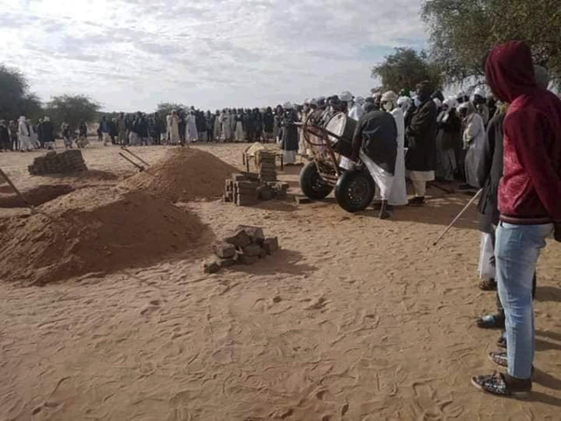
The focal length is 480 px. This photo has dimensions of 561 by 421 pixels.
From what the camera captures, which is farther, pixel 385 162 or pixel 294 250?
pixel 385 162

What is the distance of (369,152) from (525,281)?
16.3 ft

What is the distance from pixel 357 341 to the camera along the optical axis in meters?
3.66

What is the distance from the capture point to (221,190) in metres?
10.5

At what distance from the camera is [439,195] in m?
9.30

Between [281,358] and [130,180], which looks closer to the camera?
[281,358]

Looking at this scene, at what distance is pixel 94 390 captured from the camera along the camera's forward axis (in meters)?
3.13

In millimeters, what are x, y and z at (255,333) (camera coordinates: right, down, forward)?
(-198, 982, 3846)

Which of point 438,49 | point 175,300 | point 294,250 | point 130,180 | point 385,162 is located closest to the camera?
point 175,300

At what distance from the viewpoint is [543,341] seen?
352 centimetres

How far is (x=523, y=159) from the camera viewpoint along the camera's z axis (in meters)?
2.39

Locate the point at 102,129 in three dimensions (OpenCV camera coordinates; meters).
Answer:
(-10.04, -4.57, 27.19)

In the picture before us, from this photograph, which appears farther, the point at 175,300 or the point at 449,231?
the point at 449,231

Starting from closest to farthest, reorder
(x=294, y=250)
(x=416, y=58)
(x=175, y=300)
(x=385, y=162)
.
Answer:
(x=175, y=300), (x=294, y=250), (x=385, y=162), (x=416, y=58)

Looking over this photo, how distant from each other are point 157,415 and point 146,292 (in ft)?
6.91

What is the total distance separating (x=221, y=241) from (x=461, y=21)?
595 inches

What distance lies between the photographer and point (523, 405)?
9.20 feet

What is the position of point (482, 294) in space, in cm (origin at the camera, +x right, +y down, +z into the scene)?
(186, 78, 443)

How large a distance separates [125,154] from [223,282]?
1472 cm

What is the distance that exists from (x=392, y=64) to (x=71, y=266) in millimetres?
30595

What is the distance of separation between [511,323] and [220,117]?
2428cm

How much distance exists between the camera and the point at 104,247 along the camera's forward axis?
5.95 meters

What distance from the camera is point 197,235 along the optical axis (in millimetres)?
6984
